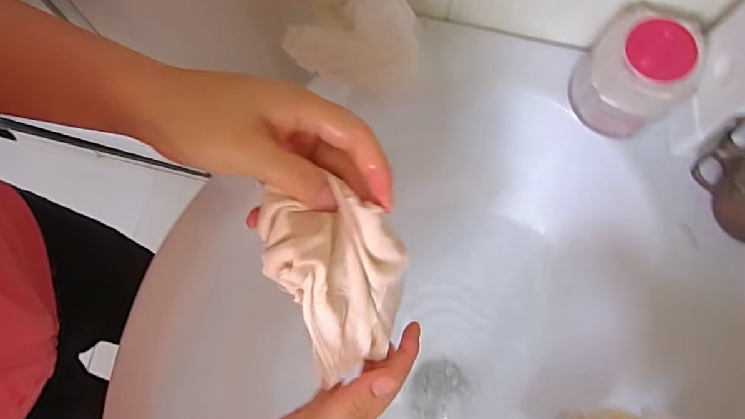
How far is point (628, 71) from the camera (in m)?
0.328
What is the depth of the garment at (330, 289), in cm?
26.8
